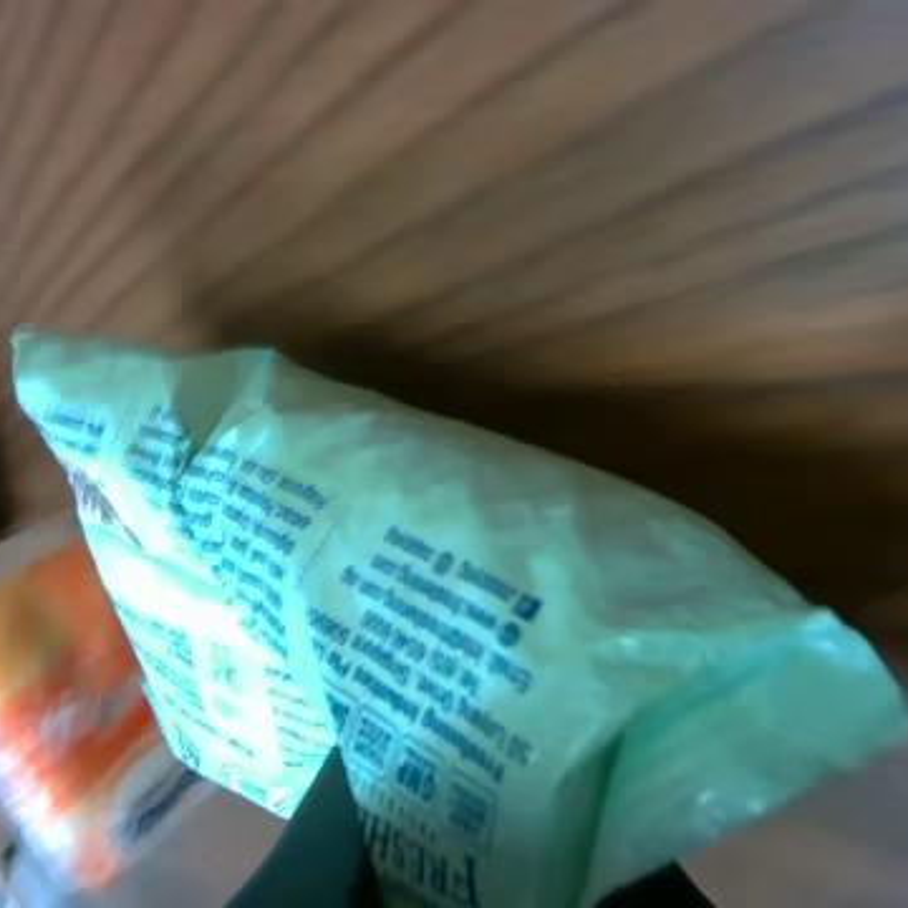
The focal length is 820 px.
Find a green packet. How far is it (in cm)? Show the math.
Position in the image: (412, 593)
Edges: (359, 810), (496, 438)
Apparent span = sqrt((496 - 359)^2 + (810 - 438)^2) = 396 px
Physical span: about 3.6 cm
Distance = focal length * physical span / apparent span = 820 * 3.6 / 396 = 7.5 cm
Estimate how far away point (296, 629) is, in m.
0.078
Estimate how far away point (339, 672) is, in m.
0.073
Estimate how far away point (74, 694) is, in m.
0.168
